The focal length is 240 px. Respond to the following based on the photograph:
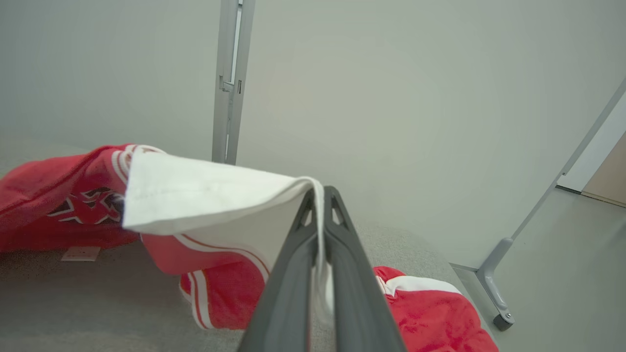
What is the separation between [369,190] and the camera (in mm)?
768

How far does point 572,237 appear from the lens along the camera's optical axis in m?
1.534

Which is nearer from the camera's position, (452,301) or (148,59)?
(452,301)

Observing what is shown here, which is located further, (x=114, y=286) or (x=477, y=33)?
(x=477, y=33)

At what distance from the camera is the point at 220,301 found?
0.189 m

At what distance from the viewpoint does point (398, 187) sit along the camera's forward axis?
0.755m

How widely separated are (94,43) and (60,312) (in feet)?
2.380

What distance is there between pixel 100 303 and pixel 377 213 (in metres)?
0.721

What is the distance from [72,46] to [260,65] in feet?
1.702

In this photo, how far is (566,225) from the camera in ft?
5.548

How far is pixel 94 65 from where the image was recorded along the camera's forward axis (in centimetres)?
63.7

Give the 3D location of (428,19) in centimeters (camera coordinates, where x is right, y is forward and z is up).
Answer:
(27.5, 56.2, 37.0)

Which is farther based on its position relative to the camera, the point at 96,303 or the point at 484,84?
the point at 484,84

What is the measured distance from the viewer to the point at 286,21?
587mm

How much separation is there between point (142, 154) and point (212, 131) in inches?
25.66

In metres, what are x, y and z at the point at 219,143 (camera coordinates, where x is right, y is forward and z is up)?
(-0.281, 0.729, 0.097)

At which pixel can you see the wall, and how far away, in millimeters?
(415, 97), 637 millimeters

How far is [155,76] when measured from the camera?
64.3 centimetres
